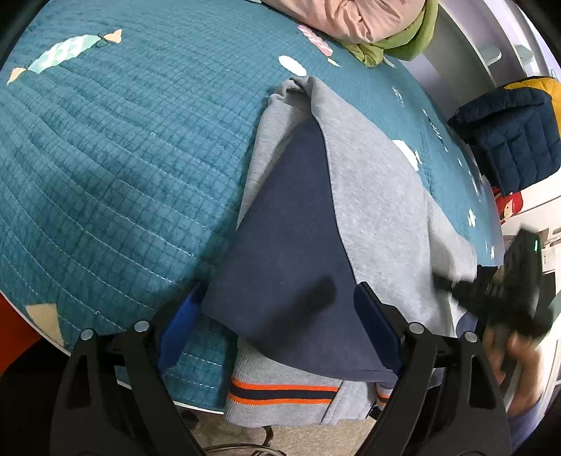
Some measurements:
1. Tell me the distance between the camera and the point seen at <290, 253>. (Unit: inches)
4.7 inches.
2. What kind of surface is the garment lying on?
It is lying on a teal quilted fabric cover with small patterned shapes on it.
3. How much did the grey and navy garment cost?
The photo can't show that.
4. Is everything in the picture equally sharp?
No, the fabric in the middle is fairly clear, but the dark gripper part on the right is blurred.
